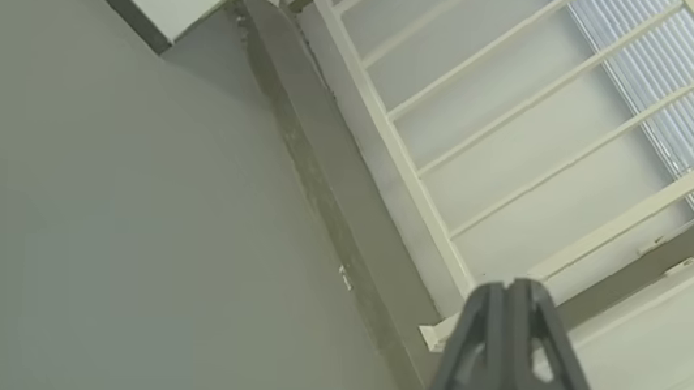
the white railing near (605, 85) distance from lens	1236 mm
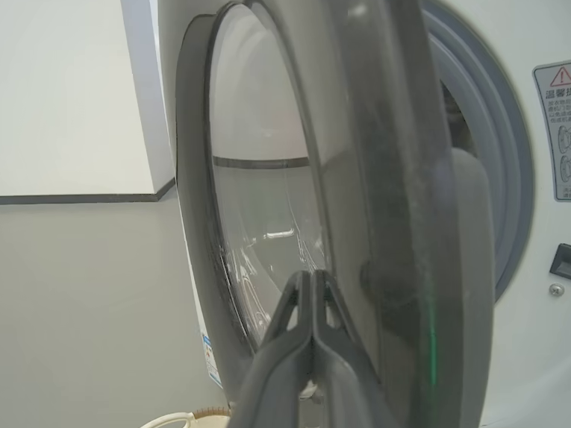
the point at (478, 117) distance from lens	218 mm
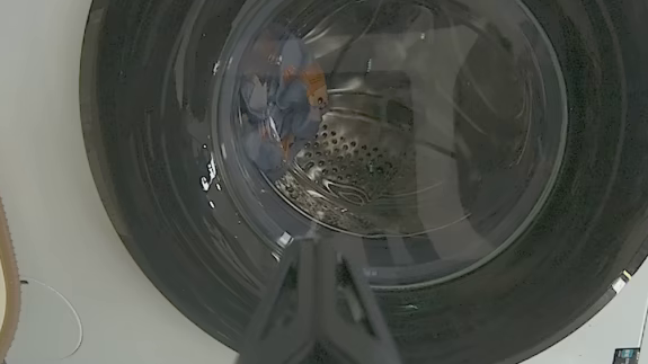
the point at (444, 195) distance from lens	473 mm
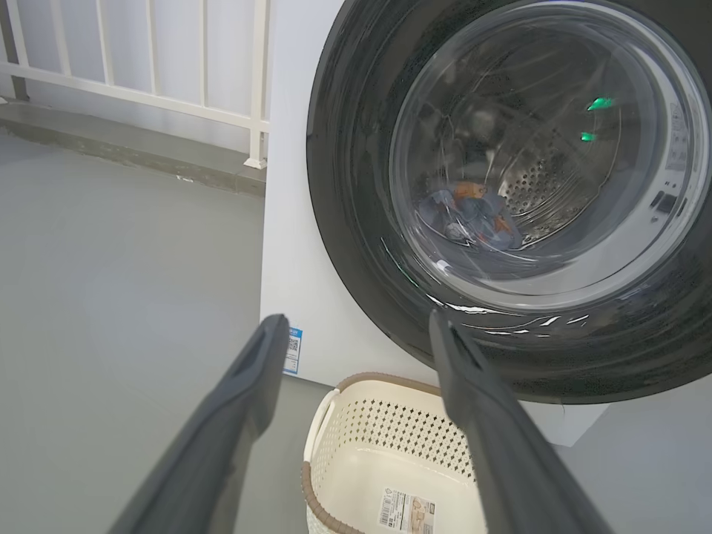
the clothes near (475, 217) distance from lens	524 mm
